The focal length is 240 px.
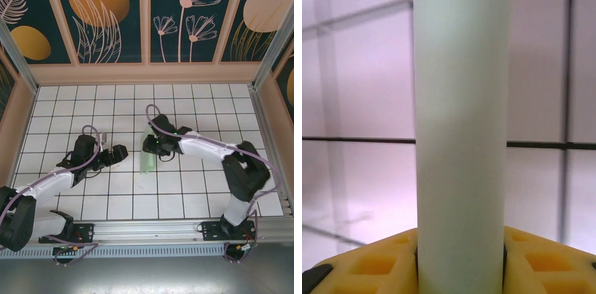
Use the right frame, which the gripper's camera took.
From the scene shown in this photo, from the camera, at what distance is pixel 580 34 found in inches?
4.95

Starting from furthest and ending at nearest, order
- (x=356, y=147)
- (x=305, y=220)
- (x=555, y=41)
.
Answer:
(x=305, y=220), (x=356, y=147), (x=555, y=41)

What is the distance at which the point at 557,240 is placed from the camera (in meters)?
0.14

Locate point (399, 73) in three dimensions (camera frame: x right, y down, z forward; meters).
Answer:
(-0.037, -0.055, 0.184)

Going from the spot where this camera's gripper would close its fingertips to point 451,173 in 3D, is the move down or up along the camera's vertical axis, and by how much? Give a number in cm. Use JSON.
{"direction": "up", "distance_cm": 2.9}

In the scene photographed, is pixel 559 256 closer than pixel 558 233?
Yes

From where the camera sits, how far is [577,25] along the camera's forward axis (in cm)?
12.6

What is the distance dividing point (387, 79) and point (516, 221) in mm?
141

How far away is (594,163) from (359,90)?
0.18 m

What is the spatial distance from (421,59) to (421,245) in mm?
47

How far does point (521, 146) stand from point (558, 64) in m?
0.05

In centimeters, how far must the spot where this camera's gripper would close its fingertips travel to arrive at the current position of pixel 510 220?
7.4

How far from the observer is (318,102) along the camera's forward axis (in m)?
0.23

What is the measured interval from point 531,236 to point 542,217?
0.07 meters

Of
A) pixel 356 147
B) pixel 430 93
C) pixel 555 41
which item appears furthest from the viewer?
pixel 356 147

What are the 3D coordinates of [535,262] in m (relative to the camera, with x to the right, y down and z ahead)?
(0.025, 0.034, 0.069)

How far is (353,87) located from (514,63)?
138mm

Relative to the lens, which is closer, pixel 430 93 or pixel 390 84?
pixel 430 93

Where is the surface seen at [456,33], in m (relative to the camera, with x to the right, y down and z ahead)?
(0.002, -0.025, 0.053)

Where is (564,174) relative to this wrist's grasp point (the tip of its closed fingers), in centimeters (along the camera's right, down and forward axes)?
(6.2, -2.0, 4.5)

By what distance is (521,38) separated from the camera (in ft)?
0.46

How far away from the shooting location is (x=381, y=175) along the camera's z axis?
0.675 feet

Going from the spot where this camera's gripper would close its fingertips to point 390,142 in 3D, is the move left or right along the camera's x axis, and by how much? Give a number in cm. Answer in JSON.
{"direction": "left", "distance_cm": 5.1}

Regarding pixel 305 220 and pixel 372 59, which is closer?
pixel 372 59

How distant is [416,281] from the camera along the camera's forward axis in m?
0.07

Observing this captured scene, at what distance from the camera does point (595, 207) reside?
132 mm

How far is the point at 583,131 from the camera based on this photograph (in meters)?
0.13
